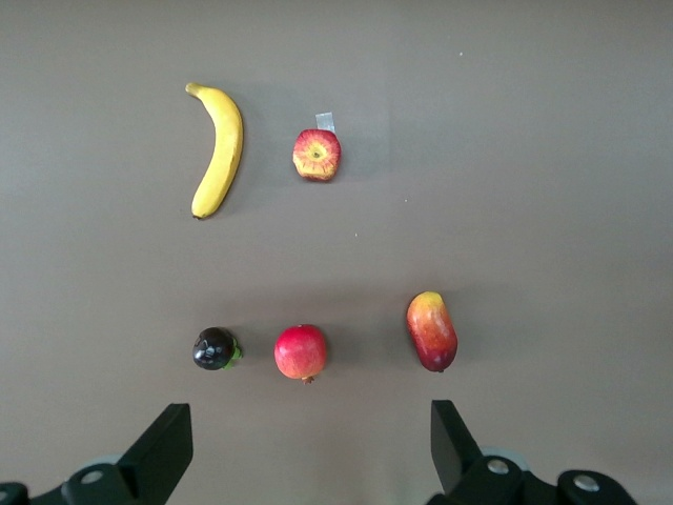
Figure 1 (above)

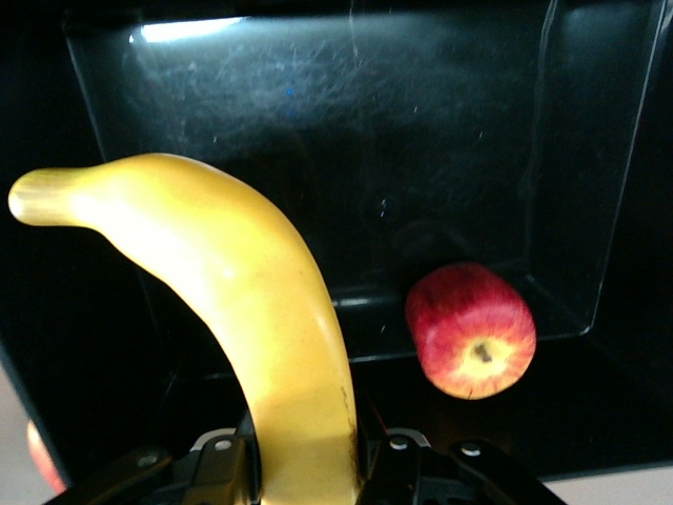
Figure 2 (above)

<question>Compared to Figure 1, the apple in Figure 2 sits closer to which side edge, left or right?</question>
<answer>right</answer>
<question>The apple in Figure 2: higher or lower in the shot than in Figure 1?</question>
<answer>lower</answer>
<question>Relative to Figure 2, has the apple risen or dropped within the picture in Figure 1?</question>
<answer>risen</answer>
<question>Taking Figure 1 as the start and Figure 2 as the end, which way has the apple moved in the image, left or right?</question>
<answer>right</answer>
